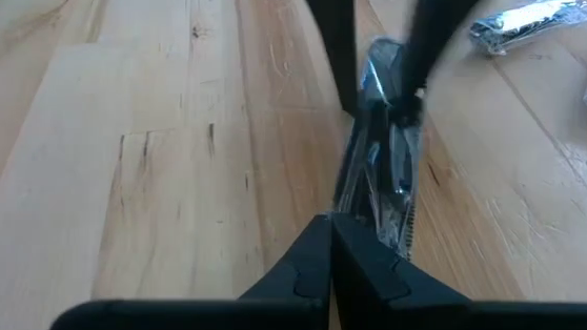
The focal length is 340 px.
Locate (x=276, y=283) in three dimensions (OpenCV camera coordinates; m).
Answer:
(-0.003, 0.022, 0.062)

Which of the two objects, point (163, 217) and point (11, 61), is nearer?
point (163, 217)

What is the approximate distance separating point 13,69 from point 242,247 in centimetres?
10.6

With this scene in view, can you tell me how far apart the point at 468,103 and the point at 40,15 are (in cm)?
16.6

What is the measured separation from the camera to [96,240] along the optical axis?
3.50 inches

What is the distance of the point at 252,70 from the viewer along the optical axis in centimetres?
12.1

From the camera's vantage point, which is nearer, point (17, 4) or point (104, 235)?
point (104, 235)

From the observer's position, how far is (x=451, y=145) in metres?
0.104

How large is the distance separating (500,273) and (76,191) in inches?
4.53

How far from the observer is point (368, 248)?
3.06 inches

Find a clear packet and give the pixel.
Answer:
[379,160]

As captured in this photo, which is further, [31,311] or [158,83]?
[158,83]

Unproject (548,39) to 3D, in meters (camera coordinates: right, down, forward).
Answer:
(0.100, -0.049, 0.130)

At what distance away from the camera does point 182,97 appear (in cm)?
11.4

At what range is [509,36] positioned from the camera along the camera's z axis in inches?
5.13

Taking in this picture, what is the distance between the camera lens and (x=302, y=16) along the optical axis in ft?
0.449

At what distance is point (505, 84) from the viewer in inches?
4.63

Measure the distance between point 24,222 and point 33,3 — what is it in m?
0.101
